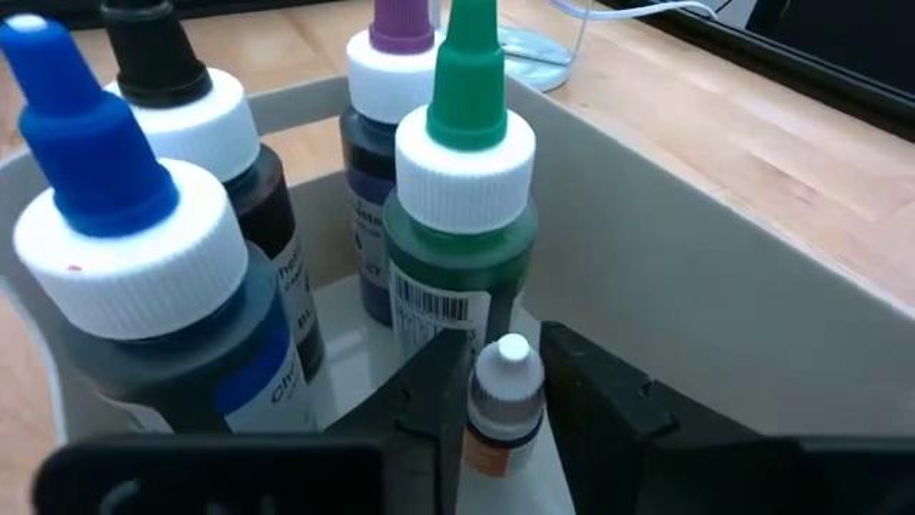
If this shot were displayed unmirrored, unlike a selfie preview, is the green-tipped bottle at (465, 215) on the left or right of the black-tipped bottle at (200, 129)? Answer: right
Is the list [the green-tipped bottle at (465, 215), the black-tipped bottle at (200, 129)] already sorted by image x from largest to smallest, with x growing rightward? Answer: yes
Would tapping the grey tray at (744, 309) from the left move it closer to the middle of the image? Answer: no
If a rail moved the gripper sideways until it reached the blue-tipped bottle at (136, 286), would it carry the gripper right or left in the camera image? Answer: left
